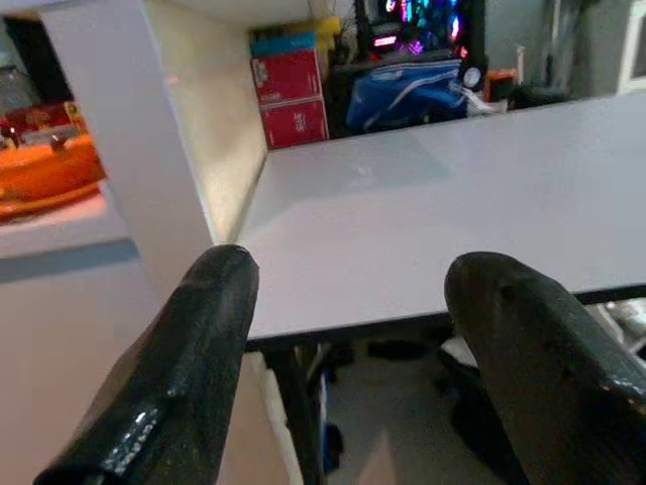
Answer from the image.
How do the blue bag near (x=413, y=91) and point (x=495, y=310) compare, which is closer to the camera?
Point (x=495, y=310), I think.
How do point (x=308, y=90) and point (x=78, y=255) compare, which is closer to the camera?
Point (x=78, y=255), I think.
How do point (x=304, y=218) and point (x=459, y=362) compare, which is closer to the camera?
Point (x=304, y=218), I think.
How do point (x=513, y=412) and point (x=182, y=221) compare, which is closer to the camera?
Point (x=513, y=412), I think.
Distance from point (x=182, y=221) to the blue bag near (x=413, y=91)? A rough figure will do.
Best guess: 0.69 metres.
